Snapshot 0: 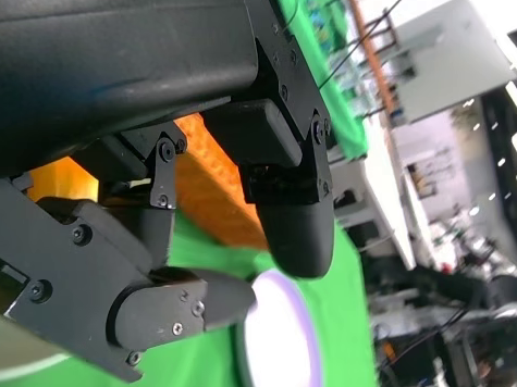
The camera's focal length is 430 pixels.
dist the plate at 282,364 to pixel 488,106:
575.5 centimetres
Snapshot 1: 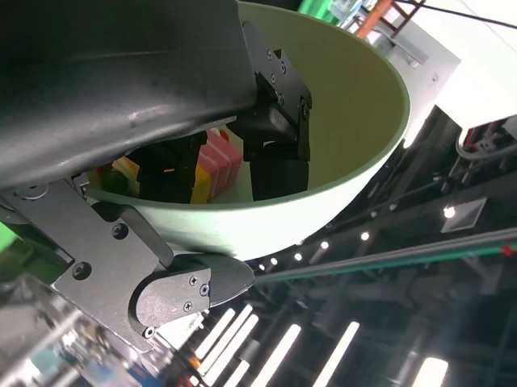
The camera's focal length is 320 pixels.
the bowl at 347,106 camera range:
20.6 centimetres
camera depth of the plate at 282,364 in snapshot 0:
50.7 centimetres
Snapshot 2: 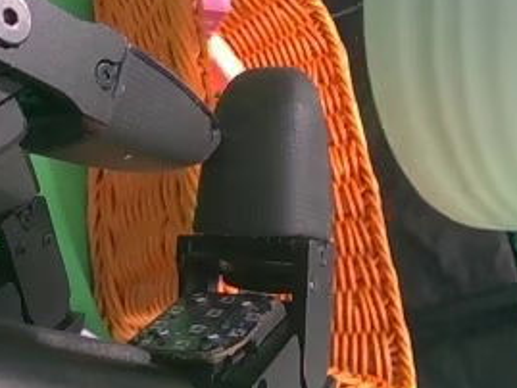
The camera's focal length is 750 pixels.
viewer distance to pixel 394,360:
39.6 centimetres
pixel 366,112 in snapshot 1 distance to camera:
19.1 centimetres
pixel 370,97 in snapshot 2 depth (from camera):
101.8 centimetres
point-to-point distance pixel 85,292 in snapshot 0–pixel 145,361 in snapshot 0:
27.8 centimetres
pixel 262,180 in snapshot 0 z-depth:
13.3 centimetres
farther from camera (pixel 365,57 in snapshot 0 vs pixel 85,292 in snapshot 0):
Pixel 365,57 in snapshot 0
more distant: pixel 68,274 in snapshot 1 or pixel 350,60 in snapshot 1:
Pixel 350,60 in snapshot 1
